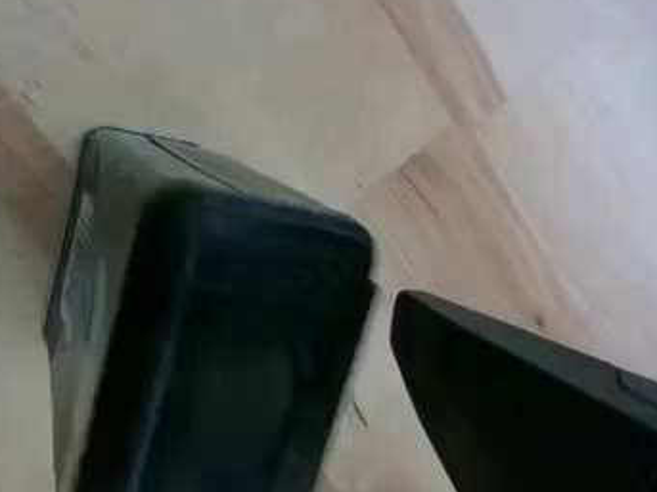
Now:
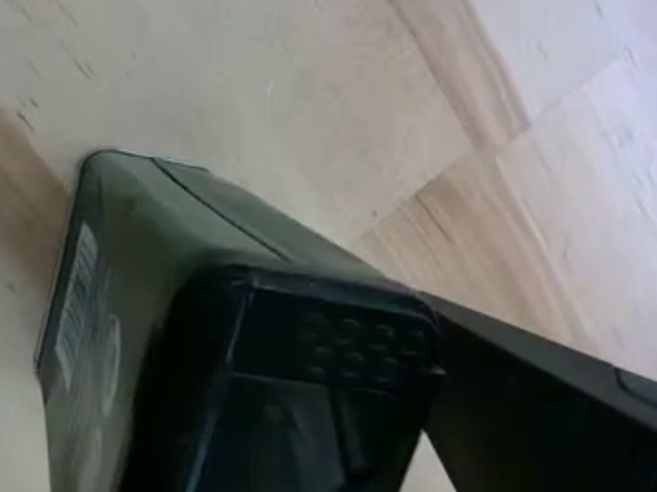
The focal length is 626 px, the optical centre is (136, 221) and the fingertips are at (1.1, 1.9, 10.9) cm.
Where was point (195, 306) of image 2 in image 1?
[157, 232]
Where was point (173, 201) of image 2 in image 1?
[153, 158]
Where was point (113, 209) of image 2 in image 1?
[105, 172]
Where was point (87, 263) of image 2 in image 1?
[86, 226]
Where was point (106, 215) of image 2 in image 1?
[100, 179]
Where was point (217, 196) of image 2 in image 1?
[201, 159]
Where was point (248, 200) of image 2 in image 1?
[232, 164]
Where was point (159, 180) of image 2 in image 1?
[147, 147]
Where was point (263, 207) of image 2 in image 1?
[244, 169]
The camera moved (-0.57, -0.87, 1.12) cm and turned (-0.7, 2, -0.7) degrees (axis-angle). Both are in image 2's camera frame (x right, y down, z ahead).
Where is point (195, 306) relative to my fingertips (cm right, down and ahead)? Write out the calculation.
In image 1: (157, 232)
Lens distortion: small
Corrected for the turn = (157, 232) rotated by (0.7, -2, 0.7) degrees = (135, 224)
Parallax in y = 224 - 306 = -82 px
Pixels from centre = 224 - 221 = 3 px
Depth = (focal length · move down - pixels from centre · move ahead) / parallax = (626 · (-0.87) - 3 · 1.12) / (-82) = (-544.62 - 3.36) / (-82) = -547.98 / (-82) = 6.7 cm
Right of the camera = (x - centre x) · depth / focal length = (195 - 136) · 6.7 / 626 = 0.6 cm
Down from the camera = (y - centre y) · depth / focal length = (306 - 221) · 6.7 / 626 = 0.9 cm
From the fingertips = (right, down, depth) - fingertips = (0.6, 0.9, 6.7) - (1.1, 1.9, 10.9) = (-0.5, -1.0, -4.2) cm
If I closed now, would that point be between the fingertips? no
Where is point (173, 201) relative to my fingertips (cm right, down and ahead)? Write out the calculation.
In image 1: (153, 158)
Lens distortion: small
Corrected for the turn = (153, 158) rotated by (0.7, -2, 0.7) degrees = (132, 150)
Parallax in y = 150 - 201 = -51 px
Pixels from centre = 150 - 221 = -71 px
Depth = (focal length · move down - pixels from centre · move ahead) / parallax = (626 · (-0.87) - (-71) · 1.12) / (-51) = (-544.62 - (-79.52)) / (-51) = -465.1 / (-51) = 9.1 cm
Right of the camera = (x - centre x) · depth / focal length = (173 - 136) · 9.1 / 626 = 0.5 cm
Down from the camera = (y - centre y) · depth / focal length = (201 - 221) · 9.1 / 626 = -0.3 cm
From the fingertips = (right, down, depth) - fingertips = (0.5, -0.3, 9.1) - (1.1, 1.9, 10.9) = (-0.6, -2.2, -1.8) cm
If I closed now, would that point be between the fingertips? no
